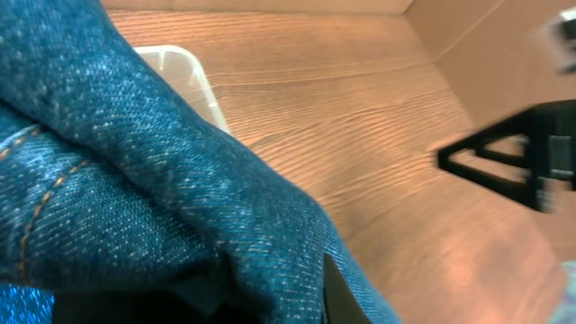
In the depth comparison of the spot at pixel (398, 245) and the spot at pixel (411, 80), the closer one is the spot at pixel (398, 245).
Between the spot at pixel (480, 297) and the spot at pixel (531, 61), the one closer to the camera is the spot at pixel (480, 297).
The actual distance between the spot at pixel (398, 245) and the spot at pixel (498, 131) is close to 35.1 centimeters.
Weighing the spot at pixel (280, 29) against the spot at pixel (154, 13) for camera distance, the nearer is the spot at pixel (154, 13).
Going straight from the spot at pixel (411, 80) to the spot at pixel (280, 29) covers 36.4 centimeters.
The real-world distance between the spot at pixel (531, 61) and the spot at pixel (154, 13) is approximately 81.1 centimeters.
